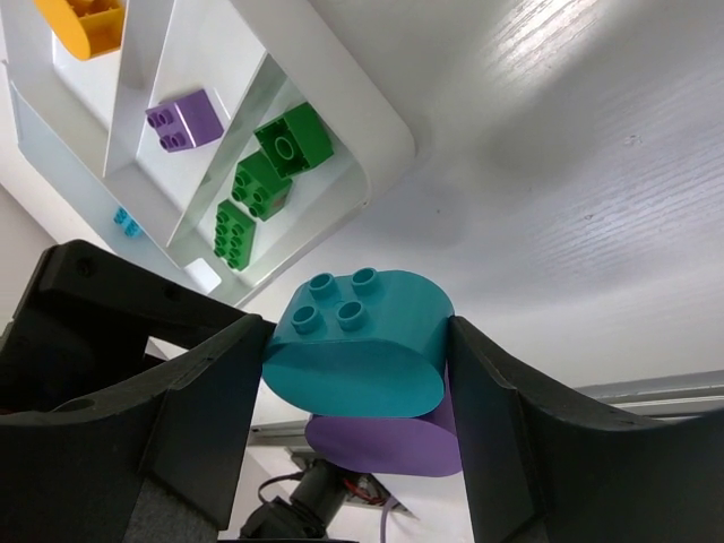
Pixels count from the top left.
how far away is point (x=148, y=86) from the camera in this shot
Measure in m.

Estimated at 0.31 metres.

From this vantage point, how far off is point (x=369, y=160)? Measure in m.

0.20 metres.

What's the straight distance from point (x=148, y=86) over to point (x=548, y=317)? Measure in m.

That's roughly 0.31 metres.

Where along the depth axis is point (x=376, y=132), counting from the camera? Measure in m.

It's roughly 0.21 metres from the lens.

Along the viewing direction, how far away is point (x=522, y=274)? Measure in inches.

Approximately 9 inches.

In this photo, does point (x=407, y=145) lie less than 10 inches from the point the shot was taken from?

yep

